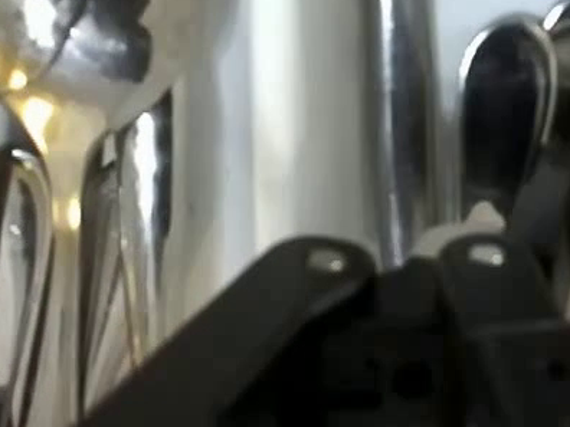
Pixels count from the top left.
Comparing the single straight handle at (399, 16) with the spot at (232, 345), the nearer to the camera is the spot at (232, 345).
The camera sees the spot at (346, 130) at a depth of 6.9 inches.
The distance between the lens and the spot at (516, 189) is 7.4 inches.
